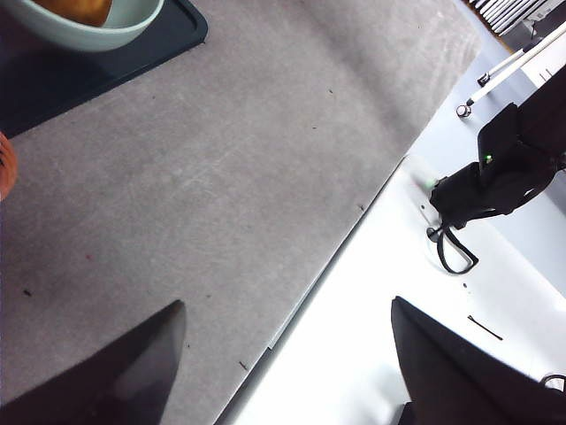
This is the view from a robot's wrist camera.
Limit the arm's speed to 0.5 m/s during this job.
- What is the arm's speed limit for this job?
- The arm's speed limit is 0.5 m/s.
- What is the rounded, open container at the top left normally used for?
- Holding or serving food
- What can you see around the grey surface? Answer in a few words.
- Pale bowl, dark tray, black device, white surface
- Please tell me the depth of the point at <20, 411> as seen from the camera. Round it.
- approx. 7 centimetres
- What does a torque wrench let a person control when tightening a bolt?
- How much turning force is applied
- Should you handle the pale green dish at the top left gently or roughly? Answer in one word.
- Gently
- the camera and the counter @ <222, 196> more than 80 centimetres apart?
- no
